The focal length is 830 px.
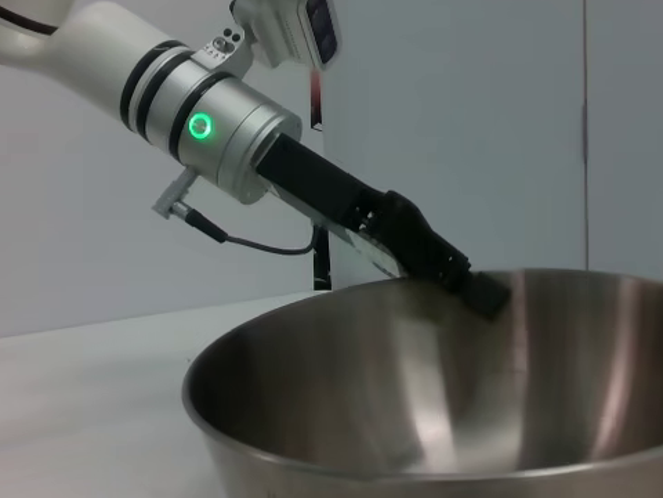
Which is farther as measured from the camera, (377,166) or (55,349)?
(377,166)

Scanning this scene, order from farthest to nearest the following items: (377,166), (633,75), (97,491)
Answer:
(377,166), (633,75), (97,491)

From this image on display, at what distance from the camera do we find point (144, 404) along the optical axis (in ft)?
1.924

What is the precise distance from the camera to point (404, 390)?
0.430m

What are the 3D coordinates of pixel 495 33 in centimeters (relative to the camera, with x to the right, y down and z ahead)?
(15.0, -19.7, 75.8)

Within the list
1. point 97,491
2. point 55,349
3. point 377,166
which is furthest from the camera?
point 377,166

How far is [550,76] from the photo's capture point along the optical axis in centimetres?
71.5

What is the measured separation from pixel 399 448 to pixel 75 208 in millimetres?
544

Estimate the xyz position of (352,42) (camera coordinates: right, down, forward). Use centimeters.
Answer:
(2.4, -23.1, 92.9)

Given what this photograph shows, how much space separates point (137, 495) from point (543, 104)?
1.570 ft

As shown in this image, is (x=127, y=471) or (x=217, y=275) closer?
(x=127, y=471)

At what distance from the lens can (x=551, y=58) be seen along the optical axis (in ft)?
2.333

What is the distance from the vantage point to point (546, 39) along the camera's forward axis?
0.713 metres

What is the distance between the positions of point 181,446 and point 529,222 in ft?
1.297

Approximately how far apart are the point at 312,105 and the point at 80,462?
1.973ft

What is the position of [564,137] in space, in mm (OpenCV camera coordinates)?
(200, -96, 712)

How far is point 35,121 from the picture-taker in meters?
0.821

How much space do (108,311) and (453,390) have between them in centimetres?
54.7

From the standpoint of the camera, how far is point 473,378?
0.429 metres

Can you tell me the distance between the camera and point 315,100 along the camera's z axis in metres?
0.998

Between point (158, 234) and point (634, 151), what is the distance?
19.60 inches

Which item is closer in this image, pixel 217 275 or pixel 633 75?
pixel 633 75

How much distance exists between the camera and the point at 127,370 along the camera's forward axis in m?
0.685
